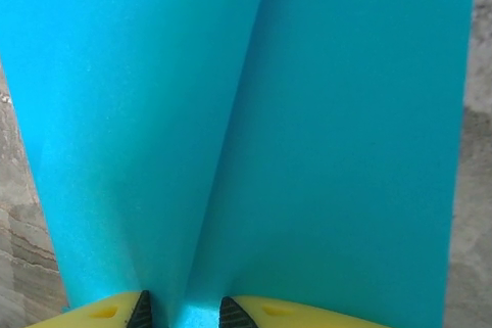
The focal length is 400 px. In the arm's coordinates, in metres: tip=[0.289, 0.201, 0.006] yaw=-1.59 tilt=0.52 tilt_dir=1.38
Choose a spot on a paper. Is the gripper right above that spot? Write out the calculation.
Paper: pixel (291, 93)
Where the gripper would land: (194, 306)
Gap right in the image ≈ 0.020 m
Gap up in the image ≈ 0.052 m
Image right, in the arm's axes = (cos(yaw), sin(yaw)) = (cos(-1.59), sin(-1.59)) = (-0.019, -1.000)
Image up, in the arm's axes = (-sin(yaw), cos(yaw)) = (1.000, -0.019)
Move = gap right × image right + gap up × image up = 0.020 × (-0.019, -1.000) + 0.052 × (1.000, -0.019) = (0.052, -0.021) m
Goal = tip + move = (0.289, 0.201) + (0.052, -0.021) = (0.341, 0.180) m
Distance to move = √(0.052² + (-0.021)²) = 0.056 m
Lined up (within 0.02 m)? 0.056 ≥ 0.02, so no
